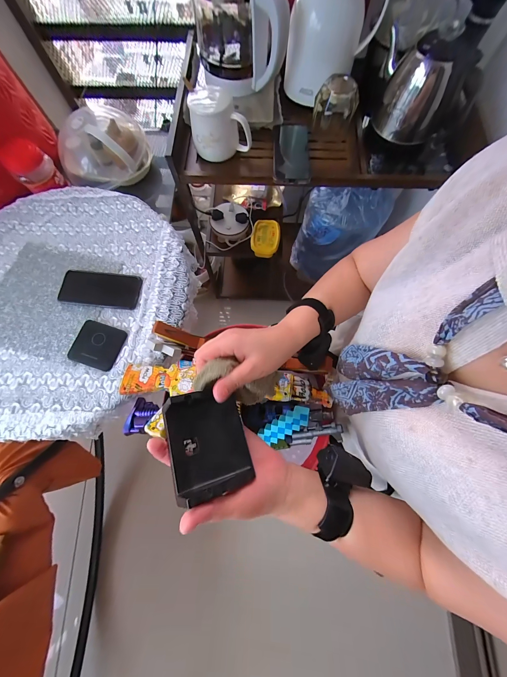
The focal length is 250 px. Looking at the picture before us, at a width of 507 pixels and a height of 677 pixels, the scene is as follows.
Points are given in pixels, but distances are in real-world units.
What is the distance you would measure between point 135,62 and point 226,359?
1177mm

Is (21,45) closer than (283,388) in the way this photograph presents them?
No

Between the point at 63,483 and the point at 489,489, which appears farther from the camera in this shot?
the point at 63,483

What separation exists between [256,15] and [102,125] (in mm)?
504

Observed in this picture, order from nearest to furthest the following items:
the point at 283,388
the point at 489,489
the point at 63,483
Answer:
the point at 489,489 → the point at 283,388 → the point at 63,483

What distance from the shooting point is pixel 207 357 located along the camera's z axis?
0.298 metres

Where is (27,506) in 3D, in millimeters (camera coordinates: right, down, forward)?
(-525, 387, 593)

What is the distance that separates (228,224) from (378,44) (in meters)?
0.532

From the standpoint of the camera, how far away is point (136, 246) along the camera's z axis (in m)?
0.574

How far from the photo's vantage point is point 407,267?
10.25 inches

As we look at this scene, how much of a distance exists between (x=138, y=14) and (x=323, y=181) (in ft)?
2.571

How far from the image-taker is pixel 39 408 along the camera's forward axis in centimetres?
47.1

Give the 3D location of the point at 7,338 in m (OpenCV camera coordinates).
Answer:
(-0.513, -0.003, 0.518)

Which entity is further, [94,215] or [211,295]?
[211,295]

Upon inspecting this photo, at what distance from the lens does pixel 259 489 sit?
0.271 meters

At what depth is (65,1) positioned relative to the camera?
632 millimetres

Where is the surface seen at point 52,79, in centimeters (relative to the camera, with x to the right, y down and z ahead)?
(-69.1, -88.8, 81.4)

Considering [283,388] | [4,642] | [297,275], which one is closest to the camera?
[283,388]

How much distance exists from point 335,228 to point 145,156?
0.658 metres

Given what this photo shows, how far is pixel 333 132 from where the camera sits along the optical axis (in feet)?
1.798

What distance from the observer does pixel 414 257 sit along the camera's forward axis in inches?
9.89

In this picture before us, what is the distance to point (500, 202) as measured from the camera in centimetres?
18.3

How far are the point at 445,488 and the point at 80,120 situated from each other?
102.0 centimetres
